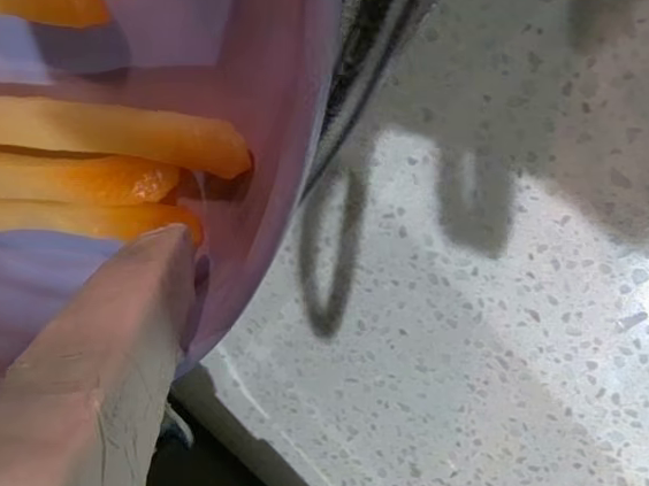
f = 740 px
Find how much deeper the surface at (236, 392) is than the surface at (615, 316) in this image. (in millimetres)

92 mm.

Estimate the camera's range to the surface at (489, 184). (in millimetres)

175 mm.

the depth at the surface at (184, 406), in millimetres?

286 mm.

